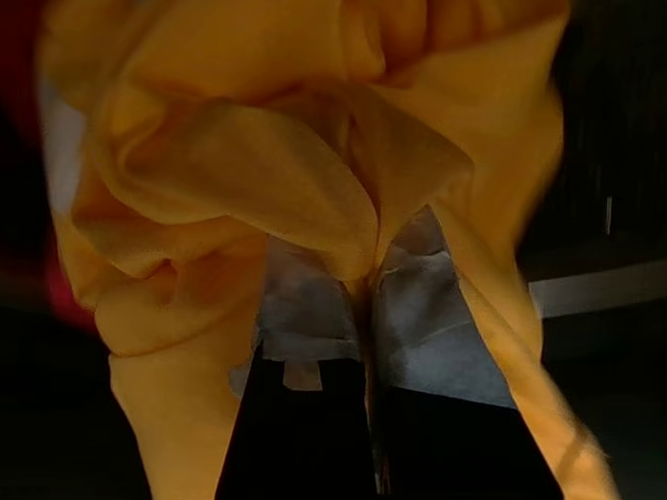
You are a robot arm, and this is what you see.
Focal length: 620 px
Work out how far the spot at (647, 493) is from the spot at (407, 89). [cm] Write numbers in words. Eighteen centimetres
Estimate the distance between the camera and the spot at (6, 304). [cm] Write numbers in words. Twenty centimetres
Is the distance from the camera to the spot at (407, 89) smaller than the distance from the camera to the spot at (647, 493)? Yes
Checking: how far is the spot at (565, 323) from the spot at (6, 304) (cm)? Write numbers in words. Twenty centimetres
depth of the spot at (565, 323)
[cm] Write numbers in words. Twenty-five centimetres
